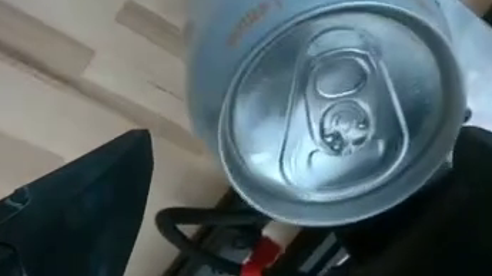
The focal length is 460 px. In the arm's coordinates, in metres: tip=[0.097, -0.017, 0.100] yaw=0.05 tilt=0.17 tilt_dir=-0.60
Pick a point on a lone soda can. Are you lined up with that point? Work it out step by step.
Lone soda can: at (317, 105)
Spot straight below the gripper: (261, 4)
Offset right in the picture: about -0.001 m
Offset up in the picture: about 0.014 m (measured parallel to the ground, though from here the point appears below the landing spot)
Picture right, in the arm's axes = (cos(yaw), sin(yaw)) = (cos(0.05), sin(0.05)) = (0.999, 0.050)
Picture up, in the arm's axes = (-sin(yaw), cos(yaw)) = (-0.050, 0.999)
Move = offset right * picture right + offset up * picture up = -0.001 * (0.999, 0.050) + 0.014 * (-0.050, 0.999) = (-0.002, 0.014) m
New position = tip + move = (0.097, -0.017) + (-0.002, 0.014) = (0.095, -0.003) m
Distance to move = sqrt((-0.002)^2 + 0.014^2) = 0.014 m
Lined up (within 0.02 m)? 0.014 < 0.02, so yes
